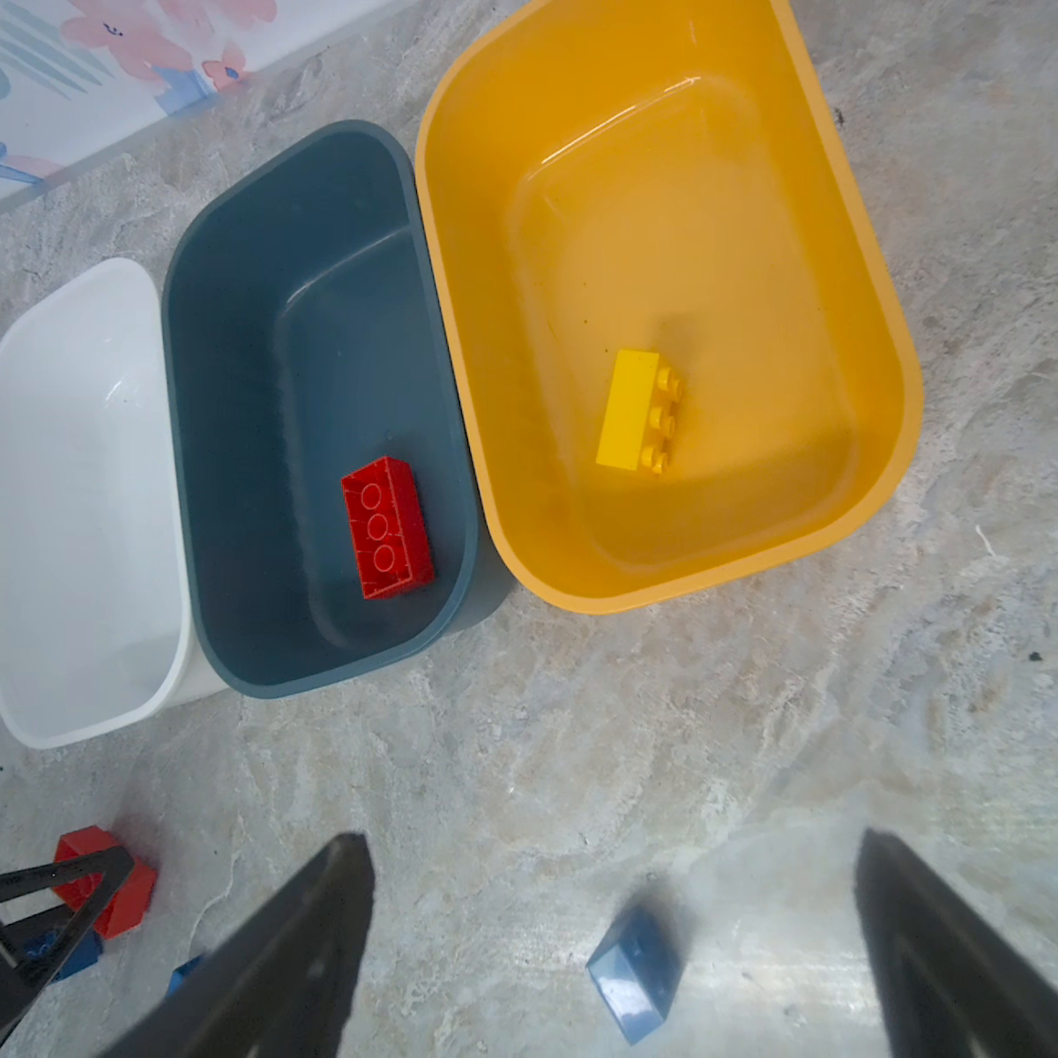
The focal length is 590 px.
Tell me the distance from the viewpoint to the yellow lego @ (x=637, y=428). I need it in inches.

9.9 inches

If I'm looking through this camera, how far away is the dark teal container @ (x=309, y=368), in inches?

14.2 inches

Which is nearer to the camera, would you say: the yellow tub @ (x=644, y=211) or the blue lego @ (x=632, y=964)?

the blue lego

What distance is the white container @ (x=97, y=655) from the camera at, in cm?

38.3 centimetres

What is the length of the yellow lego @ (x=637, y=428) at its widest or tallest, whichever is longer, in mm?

47 millimetres

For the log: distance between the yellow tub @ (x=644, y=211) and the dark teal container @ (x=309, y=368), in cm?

21.7 centimetres

